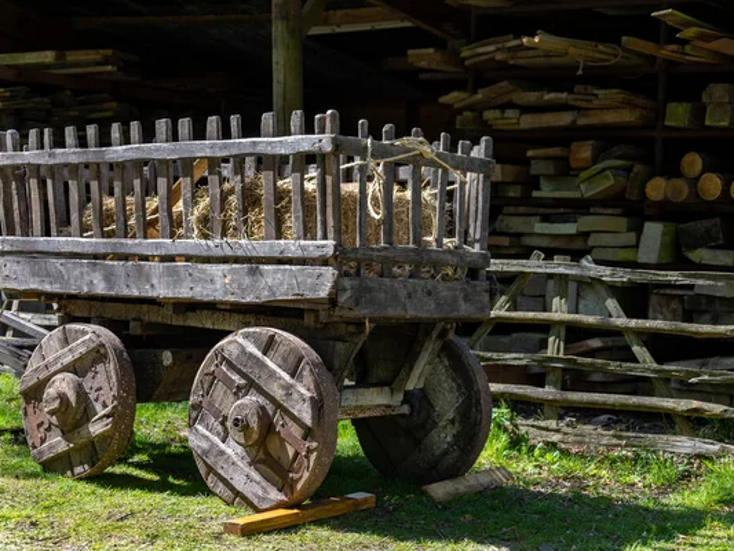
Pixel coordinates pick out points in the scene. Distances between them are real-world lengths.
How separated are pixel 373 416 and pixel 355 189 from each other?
1.54m

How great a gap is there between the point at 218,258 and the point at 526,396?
11.0 ft

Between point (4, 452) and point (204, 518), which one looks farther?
point (4, 452)

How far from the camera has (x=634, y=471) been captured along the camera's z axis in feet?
26.5

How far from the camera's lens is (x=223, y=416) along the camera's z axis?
6.42 meters

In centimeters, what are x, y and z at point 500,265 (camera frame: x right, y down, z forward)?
(105, -8, 935)

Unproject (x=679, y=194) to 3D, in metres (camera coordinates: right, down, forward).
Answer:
(2.58, -0.66, 9.77)

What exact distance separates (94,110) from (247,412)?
808 centimetres

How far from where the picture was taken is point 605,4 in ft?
33.8

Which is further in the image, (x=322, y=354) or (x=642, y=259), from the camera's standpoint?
(x=642, y=259)

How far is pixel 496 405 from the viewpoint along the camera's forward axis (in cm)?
950

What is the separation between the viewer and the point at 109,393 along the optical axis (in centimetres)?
695

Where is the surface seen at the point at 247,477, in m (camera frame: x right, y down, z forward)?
(-0.63, 1.07, 6.27)

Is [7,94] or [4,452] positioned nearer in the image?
[4,452]

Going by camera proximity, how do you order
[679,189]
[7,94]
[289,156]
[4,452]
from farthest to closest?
[7,94]
[679,189]
[4,452]
[289,156]

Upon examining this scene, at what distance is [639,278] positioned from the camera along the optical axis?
8.83 metres

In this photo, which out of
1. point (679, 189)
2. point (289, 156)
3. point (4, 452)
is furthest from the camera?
point (679, 189)

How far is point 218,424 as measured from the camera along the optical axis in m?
6.46

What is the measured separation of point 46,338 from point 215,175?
1.77 m

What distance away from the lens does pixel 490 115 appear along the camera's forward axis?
1079 centimetres

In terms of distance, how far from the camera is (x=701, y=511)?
6996 mm

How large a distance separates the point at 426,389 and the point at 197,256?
168 centimetres

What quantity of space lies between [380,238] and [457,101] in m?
4.84
